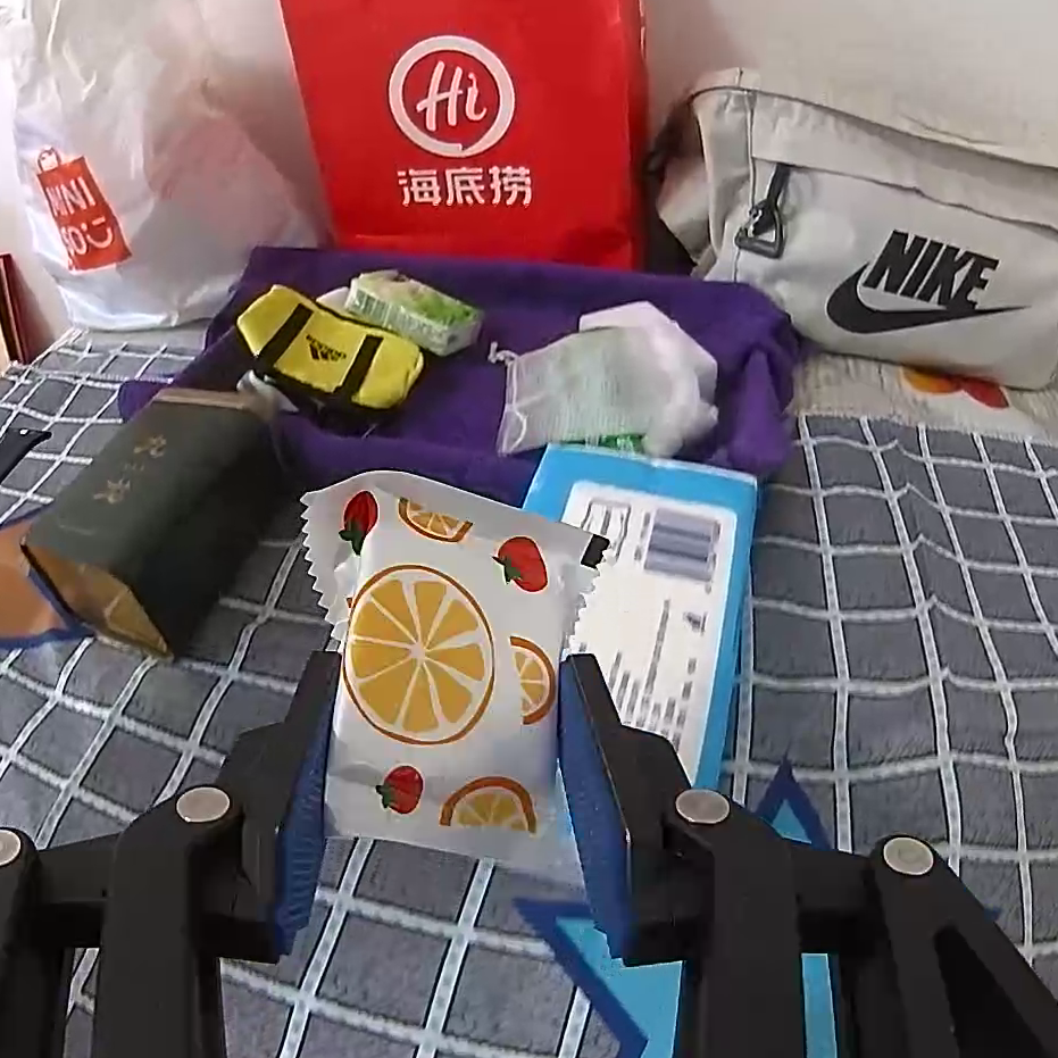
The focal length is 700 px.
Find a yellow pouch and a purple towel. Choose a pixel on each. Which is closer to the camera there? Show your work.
Yellow pouch: at (309, 349), depth ~ 39.6 cm
Purple towel: at (524, 314), depth ~ 46.5 cm
Comparison: 39.6 < 46.5
Closer to the camera: yellow pouch
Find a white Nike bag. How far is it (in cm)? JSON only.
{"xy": [902, 242], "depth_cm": 35.0}
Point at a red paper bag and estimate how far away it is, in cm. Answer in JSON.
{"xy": [473, 67], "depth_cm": 38.6}
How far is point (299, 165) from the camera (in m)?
0.58
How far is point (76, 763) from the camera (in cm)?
25.8
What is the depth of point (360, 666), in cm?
10.9
